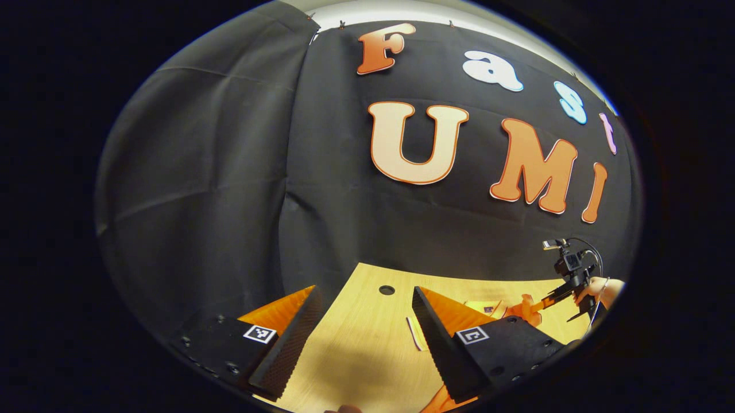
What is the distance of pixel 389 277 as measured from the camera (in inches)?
27.49

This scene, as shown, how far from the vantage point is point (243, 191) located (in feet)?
1.494

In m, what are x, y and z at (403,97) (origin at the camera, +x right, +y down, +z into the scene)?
(0.123, -0.460, 0.523)

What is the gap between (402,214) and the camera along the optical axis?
668 millimetres

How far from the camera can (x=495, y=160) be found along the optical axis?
474 mm

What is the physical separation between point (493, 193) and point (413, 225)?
0.324m

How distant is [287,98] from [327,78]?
0.183 meters

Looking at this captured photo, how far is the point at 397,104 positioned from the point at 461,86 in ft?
0.836

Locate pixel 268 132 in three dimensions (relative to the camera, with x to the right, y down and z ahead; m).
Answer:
(-0.329, -0.298, 0.486)

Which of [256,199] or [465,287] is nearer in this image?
[256,199]

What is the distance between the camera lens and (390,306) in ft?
1.718

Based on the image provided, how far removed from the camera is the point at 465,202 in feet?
1.850

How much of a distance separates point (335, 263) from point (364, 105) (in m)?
0.741

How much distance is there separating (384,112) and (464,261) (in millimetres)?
713

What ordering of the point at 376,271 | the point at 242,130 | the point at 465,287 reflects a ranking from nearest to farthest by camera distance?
the point at 242,130 → the point at 465,287 → the point at 376,271

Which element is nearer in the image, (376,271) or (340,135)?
(340,135)

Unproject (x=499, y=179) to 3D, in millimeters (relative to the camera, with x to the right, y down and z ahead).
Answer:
(434, -123, 490)

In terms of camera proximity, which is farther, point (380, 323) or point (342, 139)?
point (342, 139)

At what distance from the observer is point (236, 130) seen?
1.277 ft

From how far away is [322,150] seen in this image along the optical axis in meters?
0.617

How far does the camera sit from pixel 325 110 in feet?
1.893

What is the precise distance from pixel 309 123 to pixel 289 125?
0.240ft

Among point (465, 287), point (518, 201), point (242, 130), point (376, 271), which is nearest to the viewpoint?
point (242, 130)
